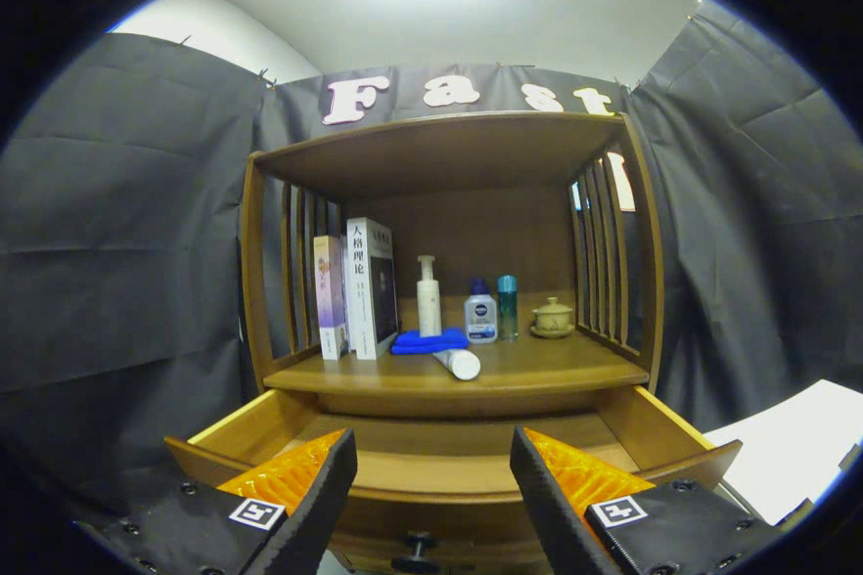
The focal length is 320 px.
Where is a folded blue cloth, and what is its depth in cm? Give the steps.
Location: (431, 340)
Opposite edges: (393, 343), (467, 339)
Size in pixels = √((467 - 393)² + (343 - 339)²) = 74 px
True size ≈ 13.7 cm
Depth = focal length × true size / size in pixels = 320 × 13.7 / 74 = 59.2 cm
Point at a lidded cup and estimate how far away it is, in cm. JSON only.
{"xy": [553, 319], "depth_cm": 59.7}
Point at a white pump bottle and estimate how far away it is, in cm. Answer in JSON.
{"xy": [429, 296], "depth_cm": 62.9}
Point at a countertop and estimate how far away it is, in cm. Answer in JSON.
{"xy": [528, 365], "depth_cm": 45.4}
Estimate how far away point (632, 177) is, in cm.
34.7
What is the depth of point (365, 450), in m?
0.433
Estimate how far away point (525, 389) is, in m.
0.368
